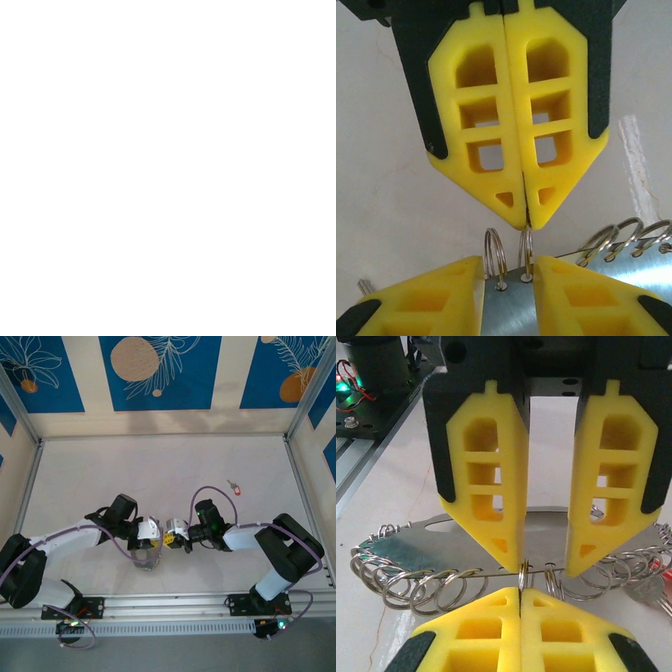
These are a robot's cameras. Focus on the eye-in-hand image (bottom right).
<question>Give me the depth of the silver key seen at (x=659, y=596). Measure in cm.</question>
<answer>Around 16.9 cm.</answer>
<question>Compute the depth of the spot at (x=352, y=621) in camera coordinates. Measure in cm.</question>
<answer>Its depth is about 16.9 cm.</answer>
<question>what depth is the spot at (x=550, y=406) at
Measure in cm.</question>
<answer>That's 33.7 cm.</answer>
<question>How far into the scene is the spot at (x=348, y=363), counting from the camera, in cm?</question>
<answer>Looks like 32.9 cm.</answer>
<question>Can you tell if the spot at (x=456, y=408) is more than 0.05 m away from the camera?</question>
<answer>yes</answer>
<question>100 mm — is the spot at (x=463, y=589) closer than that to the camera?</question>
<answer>no</answer>
